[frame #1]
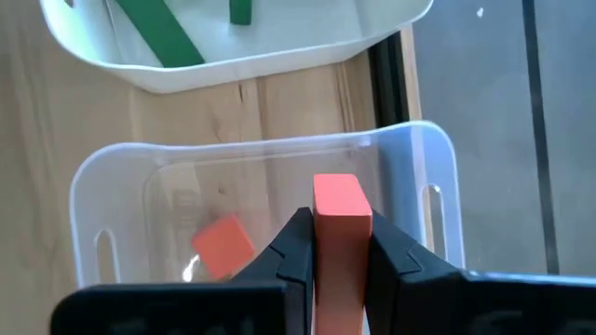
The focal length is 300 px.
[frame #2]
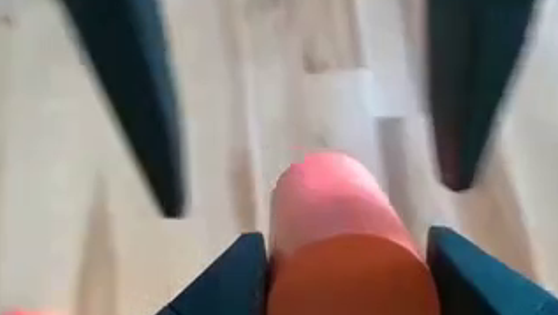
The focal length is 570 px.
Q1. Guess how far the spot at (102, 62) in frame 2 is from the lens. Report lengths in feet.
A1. I'd estimate 0.3 feet.

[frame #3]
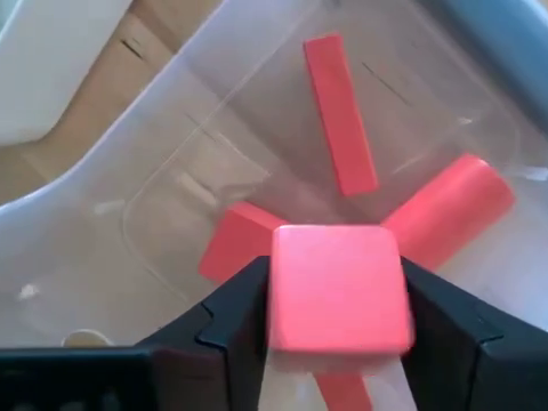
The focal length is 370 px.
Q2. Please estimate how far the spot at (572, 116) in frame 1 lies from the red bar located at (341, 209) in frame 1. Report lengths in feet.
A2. Looks like 6.0 feet.

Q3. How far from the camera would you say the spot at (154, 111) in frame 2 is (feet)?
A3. Approximately 0.3 feet.

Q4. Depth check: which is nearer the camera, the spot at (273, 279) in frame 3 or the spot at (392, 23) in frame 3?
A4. Closer: the spot at (273, 279) in frame 3

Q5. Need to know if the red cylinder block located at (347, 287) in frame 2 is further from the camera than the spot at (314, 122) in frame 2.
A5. no

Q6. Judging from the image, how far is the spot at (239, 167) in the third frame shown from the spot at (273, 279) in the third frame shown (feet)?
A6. About 0.3 feet apart.

